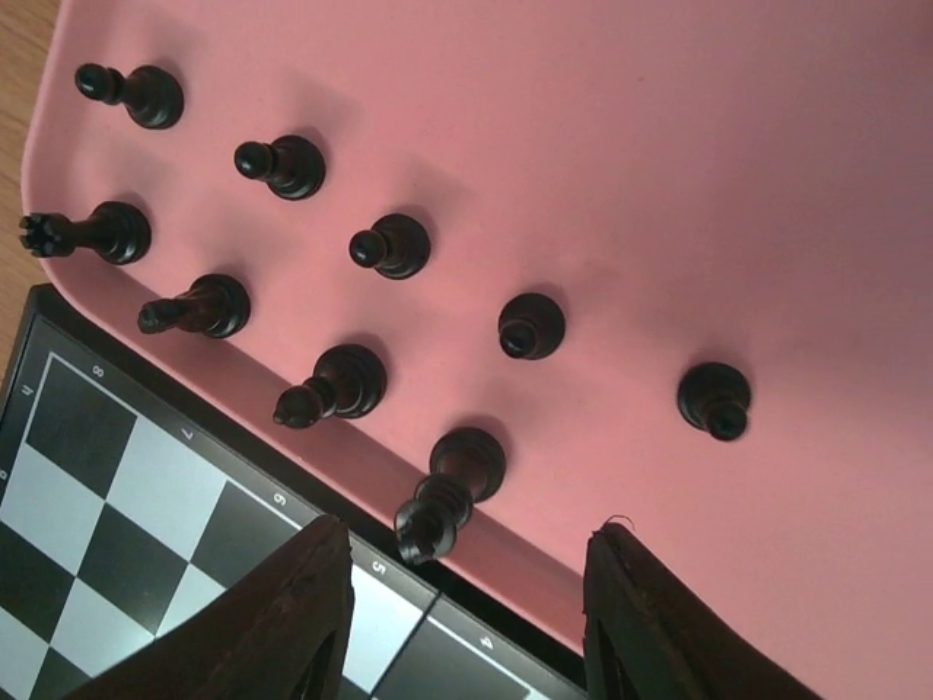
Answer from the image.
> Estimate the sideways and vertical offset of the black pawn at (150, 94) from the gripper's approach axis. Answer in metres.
left by 0.083 metres, up by 0.068 metres
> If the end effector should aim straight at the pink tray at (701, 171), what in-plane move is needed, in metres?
right by 0.048 metres, up by 0.053 metres
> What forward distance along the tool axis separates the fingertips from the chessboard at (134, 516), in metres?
roughly 0.054 metres
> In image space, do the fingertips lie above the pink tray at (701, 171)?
no
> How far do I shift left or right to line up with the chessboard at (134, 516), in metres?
left by 0.099 metres
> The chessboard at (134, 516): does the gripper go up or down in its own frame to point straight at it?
down
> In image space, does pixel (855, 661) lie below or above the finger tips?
below
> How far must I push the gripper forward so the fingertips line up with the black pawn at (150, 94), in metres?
roughly 0.084 metres
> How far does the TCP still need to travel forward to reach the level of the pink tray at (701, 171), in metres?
roughly 0.055 metres
